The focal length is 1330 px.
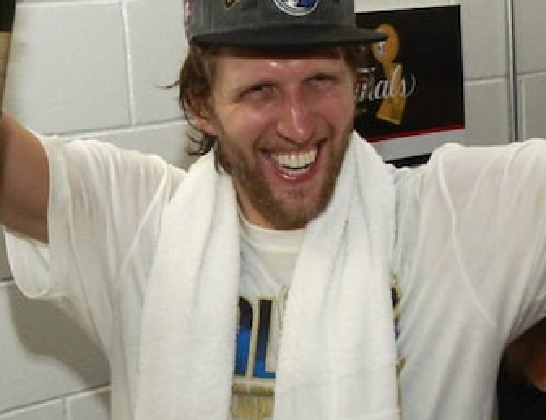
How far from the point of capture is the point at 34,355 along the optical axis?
2.23m

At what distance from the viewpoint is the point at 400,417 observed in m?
1.63

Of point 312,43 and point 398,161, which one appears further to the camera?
point 398,161

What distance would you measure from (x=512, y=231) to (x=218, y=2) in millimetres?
453

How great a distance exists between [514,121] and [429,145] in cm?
24

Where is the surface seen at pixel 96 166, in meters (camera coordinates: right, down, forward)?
(-0.22, -0.05, 1.71)

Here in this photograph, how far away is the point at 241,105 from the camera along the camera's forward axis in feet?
5.48

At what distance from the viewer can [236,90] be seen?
5.46 feet

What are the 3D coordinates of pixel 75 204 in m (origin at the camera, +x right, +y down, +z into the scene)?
(-0.24, -0.01, 1.66)

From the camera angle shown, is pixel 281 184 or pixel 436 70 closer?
pixel 281 184

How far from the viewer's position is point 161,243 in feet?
5.53

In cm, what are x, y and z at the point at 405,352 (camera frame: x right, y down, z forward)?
(16, 18, 165)

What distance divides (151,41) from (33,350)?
0.55m

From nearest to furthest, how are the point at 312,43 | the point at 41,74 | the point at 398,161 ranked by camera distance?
the point at 312,43, the point at 41,74, the point at 398,161

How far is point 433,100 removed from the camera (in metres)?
2.65

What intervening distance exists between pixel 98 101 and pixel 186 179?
0.53 meters

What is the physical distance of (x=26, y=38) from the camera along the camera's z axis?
2.15m

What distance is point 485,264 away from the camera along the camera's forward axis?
1.61 metres

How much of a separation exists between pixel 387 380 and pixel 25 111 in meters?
0.84

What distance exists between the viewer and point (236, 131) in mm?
1673

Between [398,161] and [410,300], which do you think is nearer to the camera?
[410,300]

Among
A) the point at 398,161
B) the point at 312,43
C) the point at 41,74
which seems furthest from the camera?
the point at 398,161

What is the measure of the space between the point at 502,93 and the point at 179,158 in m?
0.79
